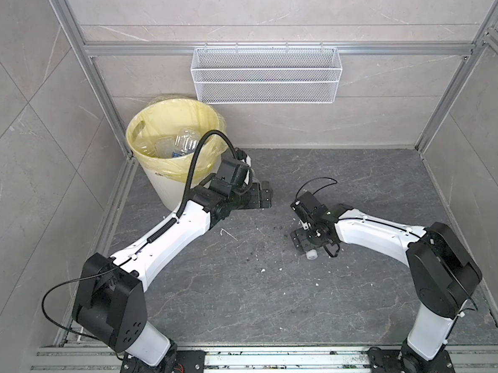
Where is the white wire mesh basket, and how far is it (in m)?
(237, 67), 0.999 m
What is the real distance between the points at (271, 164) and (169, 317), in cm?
62.0
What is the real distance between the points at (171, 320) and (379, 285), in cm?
59.1
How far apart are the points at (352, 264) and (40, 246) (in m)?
0.856
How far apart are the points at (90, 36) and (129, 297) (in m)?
0.838
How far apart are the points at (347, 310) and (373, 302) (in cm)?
8.0
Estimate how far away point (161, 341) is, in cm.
62.3
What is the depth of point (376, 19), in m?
0.883
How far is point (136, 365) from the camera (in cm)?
74.8
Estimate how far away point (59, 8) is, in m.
0.827
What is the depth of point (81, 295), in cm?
45.1
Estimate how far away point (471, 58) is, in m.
0.950
